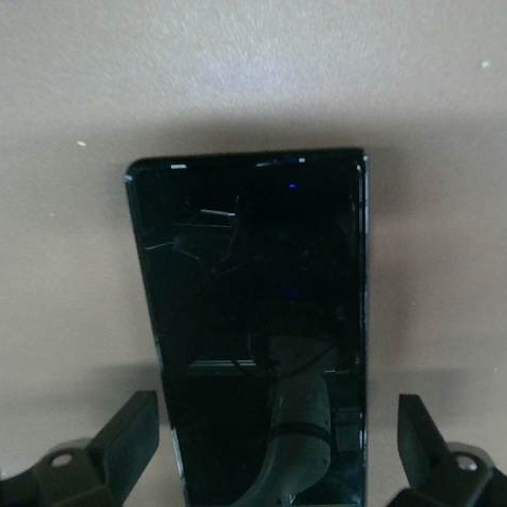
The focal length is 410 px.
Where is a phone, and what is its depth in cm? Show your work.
Pixel: (250, 240)
Endpoints: (152, 327), (367, 327)
Size in the image = 367 - 152 = 215 px
Physical size ~ 6.6 cm
Depth = focal length * physical size / size in the image = 410 * 6.6 / 215 = 12.6 cm
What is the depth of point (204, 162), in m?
0.109
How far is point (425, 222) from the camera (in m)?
0.134
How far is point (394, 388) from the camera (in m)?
0.156
